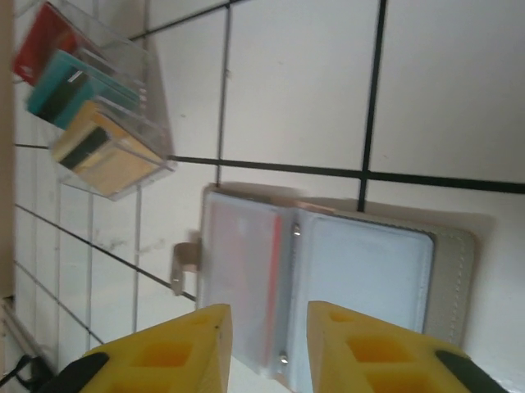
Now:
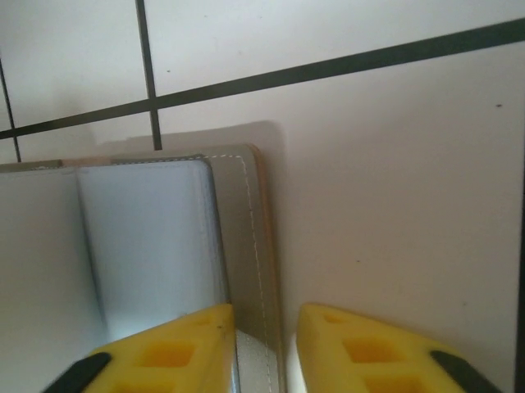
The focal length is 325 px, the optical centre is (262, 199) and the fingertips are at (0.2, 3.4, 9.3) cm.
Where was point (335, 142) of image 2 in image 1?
out of view
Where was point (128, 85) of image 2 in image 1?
[345, 156]
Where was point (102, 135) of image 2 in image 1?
[310, 186]
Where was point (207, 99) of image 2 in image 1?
[421, 184]
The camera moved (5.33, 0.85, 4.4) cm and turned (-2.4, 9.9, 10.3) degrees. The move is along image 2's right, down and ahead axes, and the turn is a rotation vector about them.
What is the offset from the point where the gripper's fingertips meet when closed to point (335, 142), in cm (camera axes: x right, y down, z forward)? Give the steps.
Match in image 1: out of view, so can't triangulate
Depth by eye ≈ 7.8 cm
Right of the camera = (x - centre x) · depth / focal length = (335 - 262) · 7.8 / 325 = 1.8 cm
Down from the camera = (y - centre y) · depth / focal length = (142 - 199) · 7.8 / 325 = -1.4 cm
From the fingertips = (right, down, depth) - fingertips = (1.8, -1.4, 7.8) - (0.2, 3.4, 9.3) = (1.6, -4.8, -1.5) cm
Between the fingers? no
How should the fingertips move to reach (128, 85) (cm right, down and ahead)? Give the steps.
Match in image 1: (345, 156)
Lens distortion: small
Corrected for the turn = (345, 156) rotated by (2.4, -9.9, -10.3) degrees = (278, 134)
Parallax in x = 278 - 128 = 150 px
Pixels from centre = 278 - 262 = 16 px
Depth = (focal length · move right - pixels from centre · move ahead) / parallax = (325 · 5.33 - 16 · 4.4) / 150 = (1732.25 - 70.4) / 150 = 1661.85 / 150 = 11.1 cm
Right of the camera = (x - centre x) · depth / focal length = (128 - 262) · 11.1 / 325 = -4.6 cm
Down from the camera = (y - centre y) · depth / focal length = (85 - 199) · 11.1 / 325 = -3.9 cm
From the fingertips = (right, down, depth) - fingertips = (-4.6, -3.9, 11.1) - (0.2, 3.4, 9.3) = (-4.8, -7.3, 1.8) cm
Between the fingers? no
